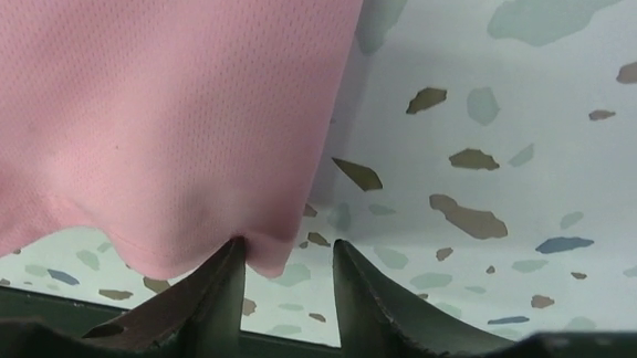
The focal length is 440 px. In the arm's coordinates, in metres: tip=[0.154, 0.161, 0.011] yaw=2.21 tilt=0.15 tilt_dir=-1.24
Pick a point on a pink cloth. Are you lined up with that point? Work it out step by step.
Pink cloth: at (134, 80)
Going straight down, the gripper lands at: (287, 249)
Gap right in the picture ≈ -0.034 m
Gap up in the picture ≈ 0.069 m
Picture right, in the arm's axes = (cos(yaw), sin(yaw)) = (cos(2.21), sin(2.21)) = (-0.597, 0.803)
Picture up, in the arm's axes = (-sin(yaw), cos(yaw)) = (-0.803, -0.597)
Move = gap right * picture right + gap up * picture up = -0.034 * (-0.597, 0.803) + 0.069 * (-0.803, -0.597) = (-0.035, -0.068) m
Target = tip + move = (0.154, 0.161) + (-0.035, -0.068) = (0.119, 0.093) m
Distance to move = sqrt((-0.035)^2 + (-0.068)^2) = 0.076 m
Lined up (within 0.02 m)? 0.076 >= 0.02, so no
